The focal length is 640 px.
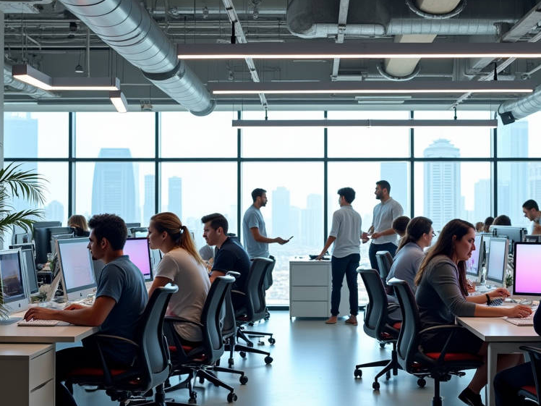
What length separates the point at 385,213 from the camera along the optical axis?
27.3 feet

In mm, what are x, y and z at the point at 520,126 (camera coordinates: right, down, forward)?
(4266, -1311, 10779)

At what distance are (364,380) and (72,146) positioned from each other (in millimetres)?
7308

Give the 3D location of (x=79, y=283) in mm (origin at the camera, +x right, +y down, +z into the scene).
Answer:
(-1339, 567, 4594)

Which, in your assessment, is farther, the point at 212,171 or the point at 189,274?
the point at 212,171

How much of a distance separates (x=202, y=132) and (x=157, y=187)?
118cm

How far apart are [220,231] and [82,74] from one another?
5.58 meters

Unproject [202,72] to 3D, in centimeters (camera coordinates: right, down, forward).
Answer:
(-106, -205, 1021)

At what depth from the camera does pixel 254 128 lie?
33.3ft

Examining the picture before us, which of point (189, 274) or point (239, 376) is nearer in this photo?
point (189, 274)

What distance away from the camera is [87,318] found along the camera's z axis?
11.6ft

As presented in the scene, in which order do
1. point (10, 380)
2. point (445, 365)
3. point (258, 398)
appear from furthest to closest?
1. point (258, 398)
2. point (445, 365)
3. point (10, 380)

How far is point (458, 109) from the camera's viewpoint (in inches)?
433

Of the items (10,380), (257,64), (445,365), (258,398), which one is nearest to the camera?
(10,380)

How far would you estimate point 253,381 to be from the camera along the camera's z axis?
17.9 ft

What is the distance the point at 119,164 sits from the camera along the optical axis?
1094 cm

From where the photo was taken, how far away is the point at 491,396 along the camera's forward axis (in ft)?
11.4

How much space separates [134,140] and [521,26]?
22.3ft

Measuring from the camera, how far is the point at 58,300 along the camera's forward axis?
488 centimetres

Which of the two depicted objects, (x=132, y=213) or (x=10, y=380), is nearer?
(x=10, y=380)

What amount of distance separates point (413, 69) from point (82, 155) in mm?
5698

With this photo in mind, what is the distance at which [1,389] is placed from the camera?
10.3 ft

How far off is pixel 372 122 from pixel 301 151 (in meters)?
1.73
